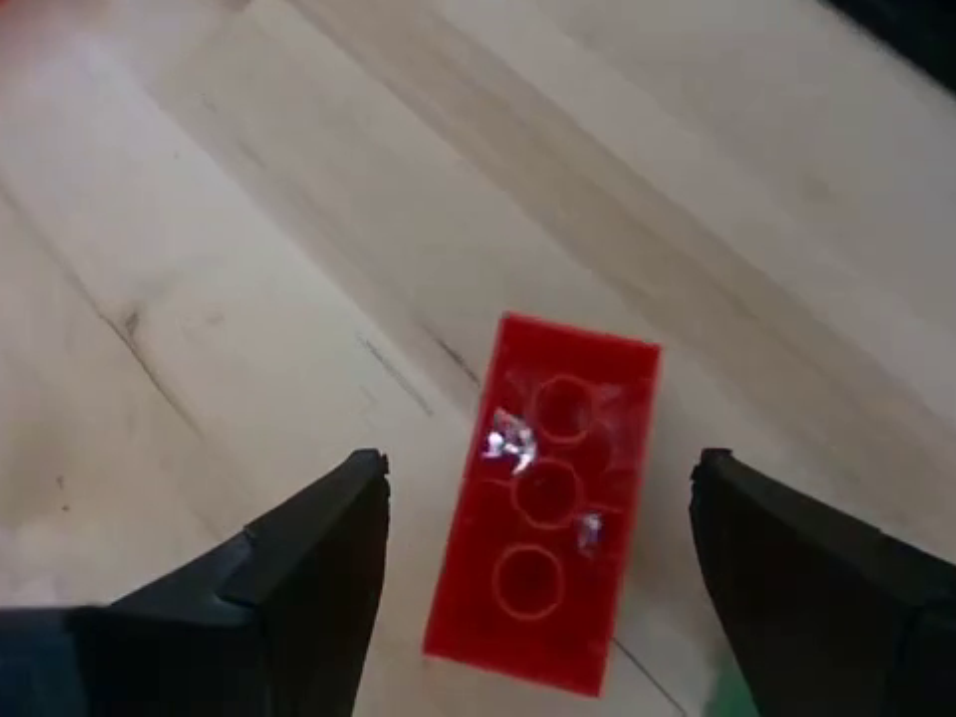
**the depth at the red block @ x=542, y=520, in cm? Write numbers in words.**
twelve centimetres

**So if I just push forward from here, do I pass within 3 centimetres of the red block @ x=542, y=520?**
yes

